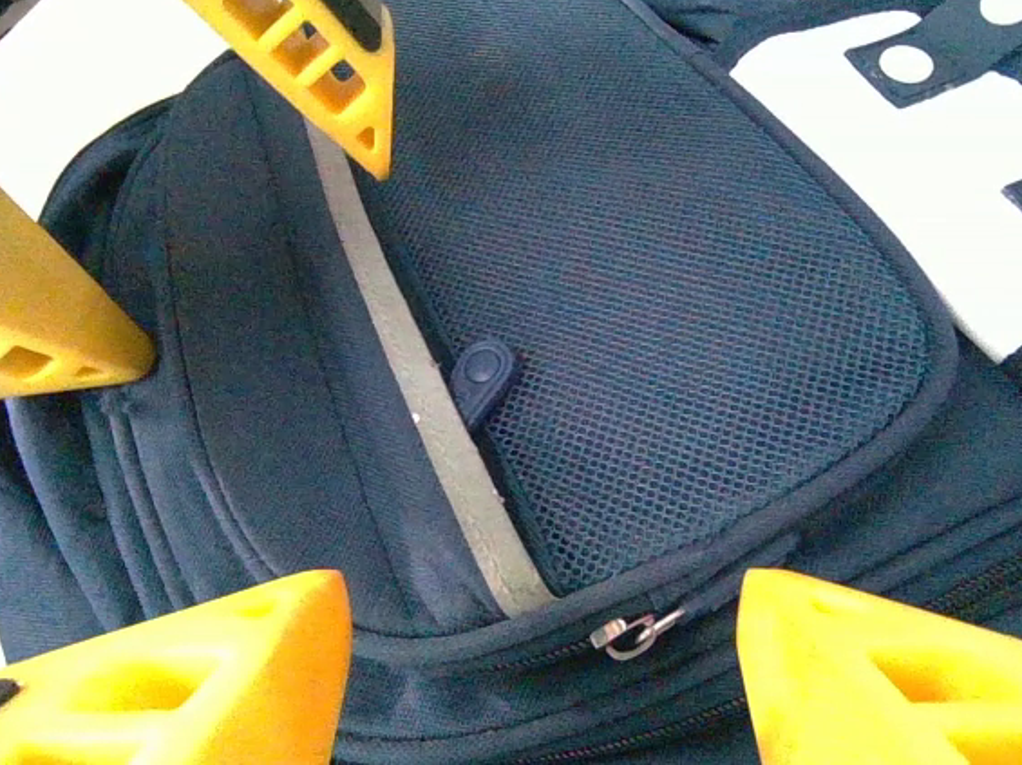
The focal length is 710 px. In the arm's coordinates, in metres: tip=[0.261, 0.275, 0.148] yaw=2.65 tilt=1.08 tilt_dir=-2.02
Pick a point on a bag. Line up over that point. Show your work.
Bag: pixel (731, 398)
Where the gripper would land: (561, 672)
Offset right in the image ≈ 0.036 m
Offset up in the image ≈ 0.048 m
Image right, in the arm's axes = (cos(yaw), sin(yaw)) = (cos(2.65), sin(2.65)) = (-0.882, 0.472)
Image up, in the arm's axes = (-sin(yaw), cos(yaw)) = (-0.472, -0.882)
Move = offset right · image right + offset up · image up = 0.036 · (-0.882, 0.472) + 0.048 · (-0.472, -0.882) = (-0.054, -0.025) m
Target = tip + move = (0.261, 0.275) + (-0.054, -0.025) = (0.207, 0.250) m
Length of the move = √((-0.054)² + (-0.025)²) = 0.060 m
Lined up to begin with (within 0.02 m)? 0.060 ≥ 0.02, so no
